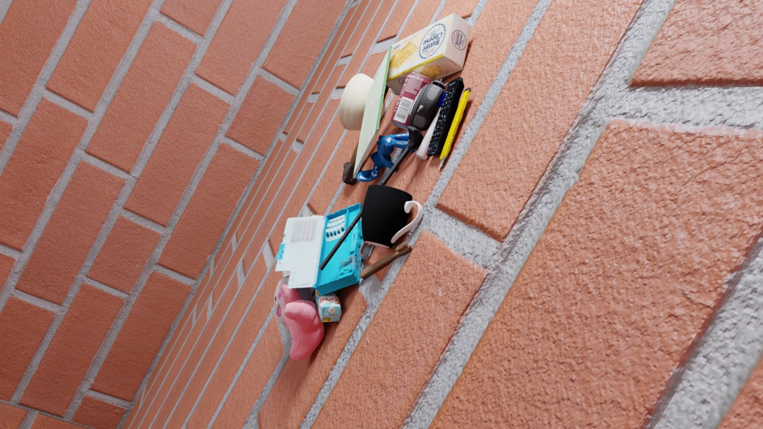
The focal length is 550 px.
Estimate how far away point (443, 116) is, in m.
1.000
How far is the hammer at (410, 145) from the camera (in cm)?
104.6
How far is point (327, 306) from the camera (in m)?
1.075
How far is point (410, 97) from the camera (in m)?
1.115
